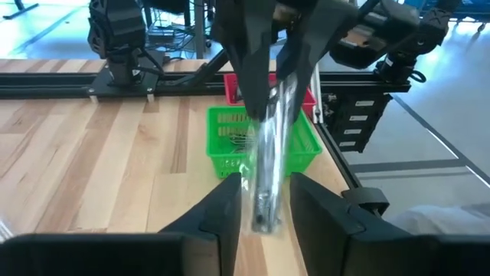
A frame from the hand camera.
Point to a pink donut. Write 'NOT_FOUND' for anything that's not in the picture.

NOT_FOUND

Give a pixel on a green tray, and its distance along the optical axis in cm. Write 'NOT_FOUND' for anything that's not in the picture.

(307, 146), 36 centimetres

